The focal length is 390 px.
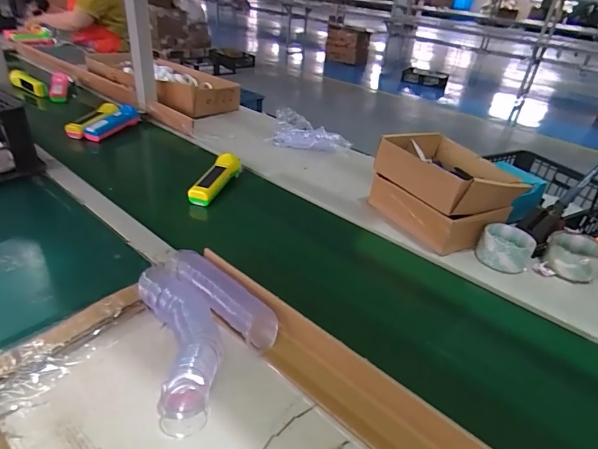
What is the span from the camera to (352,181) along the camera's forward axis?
35.19 inches

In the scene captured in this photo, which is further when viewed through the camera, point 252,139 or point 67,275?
point 252,139

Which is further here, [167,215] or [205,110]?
[205,110]

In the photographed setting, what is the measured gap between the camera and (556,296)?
63.0 cm

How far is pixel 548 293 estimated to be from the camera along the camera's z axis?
25.09 inches

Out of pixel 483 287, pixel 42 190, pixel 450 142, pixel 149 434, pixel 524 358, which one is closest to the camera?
pixel 149 434

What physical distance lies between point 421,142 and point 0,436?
0.840 meters

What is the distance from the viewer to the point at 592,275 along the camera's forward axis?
26.26 inches

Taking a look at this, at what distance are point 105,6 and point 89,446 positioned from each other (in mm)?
2648

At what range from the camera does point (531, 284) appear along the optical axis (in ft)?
2.146

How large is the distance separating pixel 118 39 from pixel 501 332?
8.575 feet

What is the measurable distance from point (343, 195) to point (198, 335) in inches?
19.84

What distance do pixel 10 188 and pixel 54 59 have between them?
104.9 cm

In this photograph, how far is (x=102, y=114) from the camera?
1.065 meters

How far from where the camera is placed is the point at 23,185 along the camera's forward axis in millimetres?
758

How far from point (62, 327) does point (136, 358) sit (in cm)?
9.8

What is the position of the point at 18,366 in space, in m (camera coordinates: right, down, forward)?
(-0.303, 0.154, 0.423)

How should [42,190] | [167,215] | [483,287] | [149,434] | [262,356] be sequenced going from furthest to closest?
[167,215], [42,190], [483,287], [262,356], [149,434]

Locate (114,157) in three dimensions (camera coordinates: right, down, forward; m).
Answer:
(-0.475, -0.173, 1.006)

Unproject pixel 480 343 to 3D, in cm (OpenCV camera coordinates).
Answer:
(25.2, 16.6, 54.3)

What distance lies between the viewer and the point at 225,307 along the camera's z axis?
1.611 feet

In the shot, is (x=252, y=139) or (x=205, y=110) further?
(x=205, y=110)

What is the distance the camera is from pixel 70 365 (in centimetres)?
43.8
